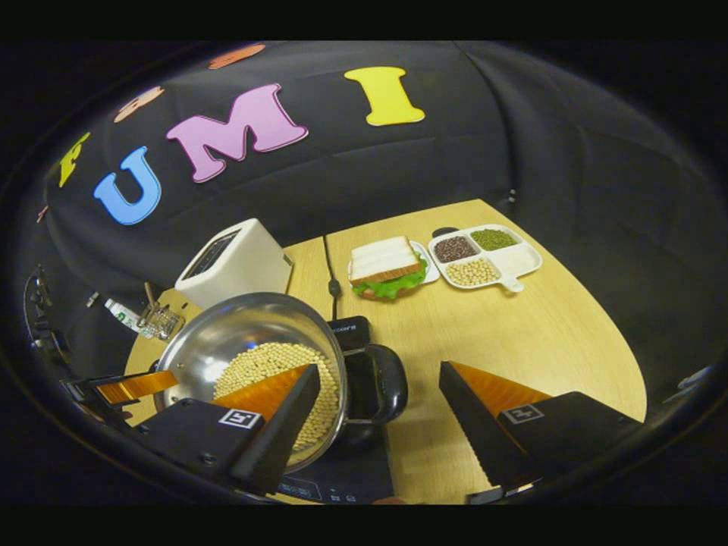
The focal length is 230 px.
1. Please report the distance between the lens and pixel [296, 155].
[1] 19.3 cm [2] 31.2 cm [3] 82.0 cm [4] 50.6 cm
[4] 50.6 cm
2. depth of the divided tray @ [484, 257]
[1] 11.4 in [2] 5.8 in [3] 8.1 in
[1] 11.4 in
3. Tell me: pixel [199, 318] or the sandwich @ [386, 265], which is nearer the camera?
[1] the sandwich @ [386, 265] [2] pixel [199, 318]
[2] pixel [199, 318]
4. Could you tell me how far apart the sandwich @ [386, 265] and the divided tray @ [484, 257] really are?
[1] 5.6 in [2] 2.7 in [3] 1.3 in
[1] 5.6 in
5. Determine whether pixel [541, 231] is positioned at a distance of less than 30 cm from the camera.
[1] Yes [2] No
[2] No
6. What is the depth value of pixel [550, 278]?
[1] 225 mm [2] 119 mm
[1] 225 mm
